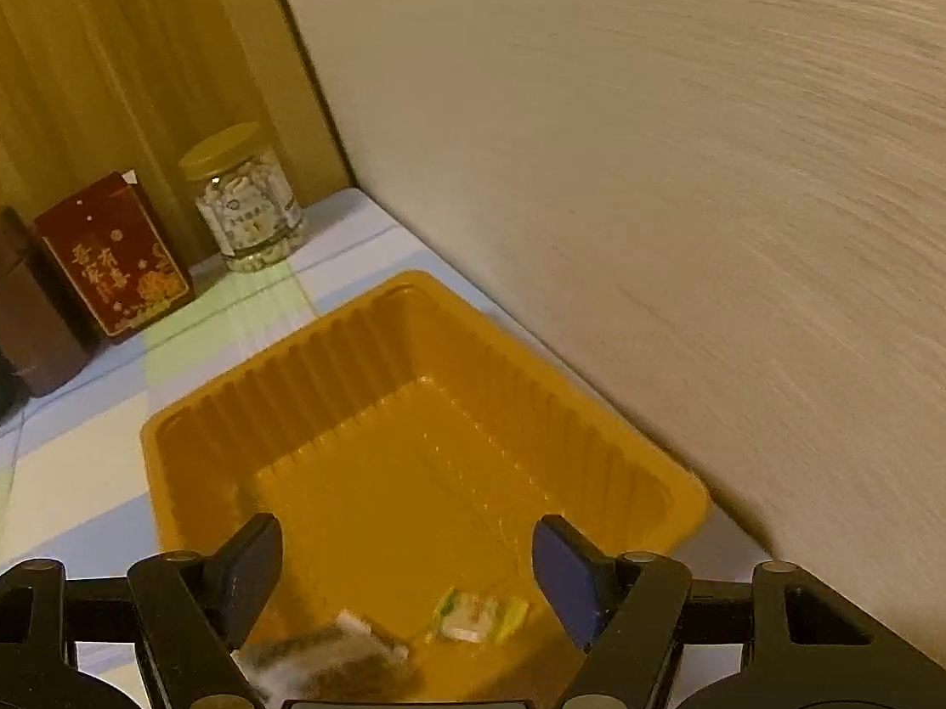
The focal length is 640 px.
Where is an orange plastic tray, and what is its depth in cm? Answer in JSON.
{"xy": [630, 441], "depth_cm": 25.8}
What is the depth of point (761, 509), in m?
0.257
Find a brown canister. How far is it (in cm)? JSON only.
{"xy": [14, 315], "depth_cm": 57.9}
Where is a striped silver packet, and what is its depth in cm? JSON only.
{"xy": [324, 654], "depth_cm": 24.6}
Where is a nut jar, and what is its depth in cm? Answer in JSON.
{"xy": [243, 194], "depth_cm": 61.2}
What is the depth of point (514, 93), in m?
0.293
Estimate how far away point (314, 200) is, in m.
0.750
